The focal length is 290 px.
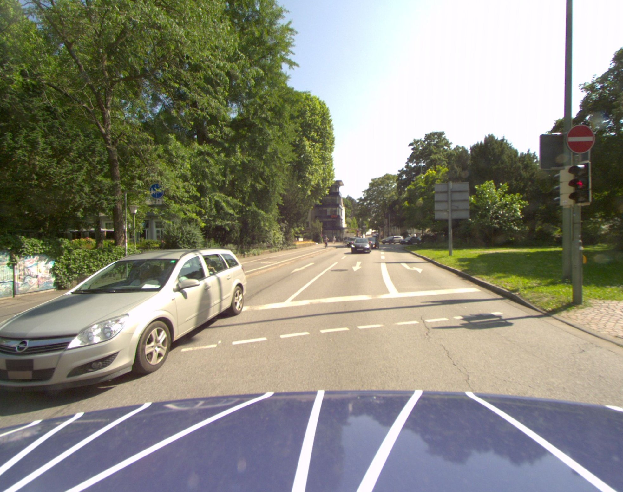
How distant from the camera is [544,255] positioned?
1699 centimetres

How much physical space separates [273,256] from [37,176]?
17.5 m

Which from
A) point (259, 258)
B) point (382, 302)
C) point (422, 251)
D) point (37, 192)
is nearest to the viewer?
point (382, 302)

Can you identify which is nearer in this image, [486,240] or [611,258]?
[611,258]

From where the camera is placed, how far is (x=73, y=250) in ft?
32.1

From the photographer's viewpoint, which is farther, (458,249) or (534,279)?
(458,249)

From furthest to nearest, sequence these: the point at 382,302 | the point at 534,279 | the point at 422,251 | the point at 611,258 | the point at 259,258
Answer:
the point at 422,251
the point at 259,258
the point at 611,258
the point at 534,279
the point at 382,302

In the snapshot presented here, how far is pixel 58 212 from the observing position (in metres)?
10.3

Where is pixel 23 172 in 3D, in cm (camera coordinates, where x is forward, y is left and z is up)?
(730, 699, 177)

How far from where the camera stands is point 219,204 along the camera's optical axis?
21200 millimetres

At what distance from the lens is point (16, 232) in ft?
32.5

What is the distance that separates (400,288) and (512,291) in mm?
3217

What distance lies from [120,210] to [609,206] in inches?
837

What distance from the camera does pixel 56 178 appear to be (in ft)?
26.1

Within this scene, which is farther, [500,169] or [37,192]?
[500,169]

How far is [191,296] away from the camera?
4291 millimetres

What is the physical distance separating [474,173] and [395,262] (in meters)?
18.5

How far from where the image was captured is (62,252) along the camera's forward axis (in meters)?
9.54

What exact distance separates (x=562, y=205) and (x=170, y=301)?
7.94 meters

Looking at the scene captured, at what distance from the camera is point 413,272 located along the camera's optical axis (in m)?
13.8

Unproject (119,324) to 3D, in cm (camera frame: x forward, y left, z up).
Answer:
(340, 220, -90)

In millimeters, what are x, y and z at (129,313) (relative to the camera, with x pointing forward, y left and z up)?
(3685, 2256, -839)

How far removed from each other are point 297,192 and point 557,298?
28312 millimetres
